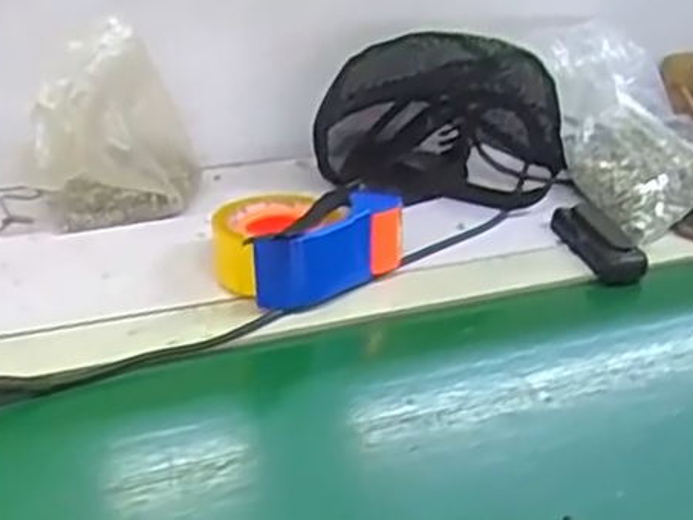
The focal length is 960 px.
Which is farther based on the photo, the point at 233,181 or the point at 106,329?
the point at 233,181

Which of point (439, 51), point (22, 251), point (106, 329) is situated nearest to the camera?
point (106, 329)

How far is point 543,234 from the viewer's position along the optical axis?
0.91 metres

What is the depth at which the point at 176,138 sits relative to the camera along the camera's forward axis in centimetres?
87.0

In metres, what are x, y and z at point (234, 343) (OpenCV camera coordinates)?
(-0.086, 0.065, 0.746)

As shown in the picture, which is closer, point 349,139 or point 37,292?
point 37,292

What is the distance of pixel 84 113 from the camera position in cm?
79.5

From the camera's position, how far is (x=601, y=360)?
29.97 inches

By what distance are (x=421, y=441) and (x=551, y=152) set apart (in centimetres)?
39.9

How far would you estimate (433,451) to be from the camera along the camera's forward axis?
0.68 m

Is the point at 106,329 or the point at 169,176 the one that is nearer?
the point at 106,329

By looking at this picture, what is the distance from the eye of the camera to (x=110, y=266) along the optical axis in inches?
31.77

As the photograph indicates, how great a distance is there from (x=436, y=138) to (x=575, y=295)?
26.6 centimetres

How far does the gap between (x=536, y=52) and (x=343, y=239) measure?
305 millimetres

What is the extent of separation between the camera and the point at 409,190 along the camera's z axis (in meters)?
0.96

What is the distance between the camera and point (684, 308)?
2.978ft

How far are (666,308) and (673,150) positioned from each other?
6.28 inches

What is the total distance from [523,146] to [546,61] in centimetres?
9.1

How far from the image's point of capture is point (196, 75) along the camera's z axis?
2.03 metres

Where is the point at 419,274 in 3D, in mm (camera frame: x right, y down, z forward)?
(64, 13, 841)

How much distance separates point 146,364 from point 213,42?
140.8 cm

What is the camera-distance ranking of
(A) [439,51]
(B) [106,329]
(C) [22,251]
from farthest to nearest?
(A) [439,51], (C) [22,251], (B) [106,329]

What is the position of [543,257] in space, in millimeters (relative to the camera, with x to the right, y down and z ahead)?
(182, -2, 882)
